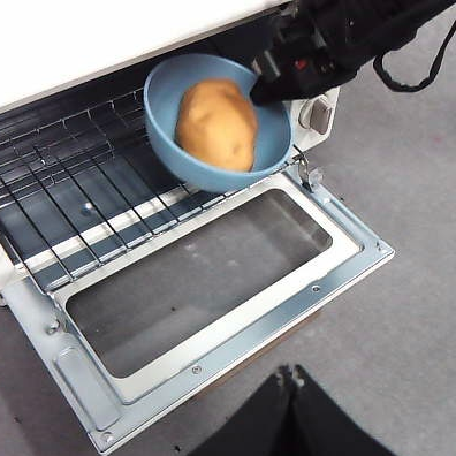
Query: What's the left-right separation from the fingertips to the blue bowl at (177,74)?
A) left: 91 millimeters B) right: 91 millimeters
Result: A) left: 91 millimeters
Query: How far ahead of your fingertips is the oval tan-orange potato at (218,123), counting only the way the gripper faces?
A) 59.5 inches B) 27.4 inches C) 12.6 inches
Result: C) 12.6 inches
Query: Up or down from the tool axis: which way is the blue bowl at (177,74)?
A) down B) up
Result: B) up
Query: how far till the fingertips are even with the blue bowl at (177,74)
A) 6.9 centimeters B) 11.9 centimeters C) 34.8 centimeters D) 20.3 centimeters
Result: C) 34.8 centimeters
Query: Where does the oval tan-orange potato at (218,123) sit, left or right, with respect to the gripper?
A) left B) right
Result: A) left
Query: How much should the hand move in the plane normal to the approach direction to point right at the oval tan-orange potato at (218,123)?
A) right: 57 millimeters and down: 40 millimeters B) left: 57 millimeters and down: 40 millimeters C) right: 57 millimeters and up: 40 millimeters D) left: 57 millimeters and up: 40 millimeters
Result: D) left: 57 millimeters and up: 40 millimeters
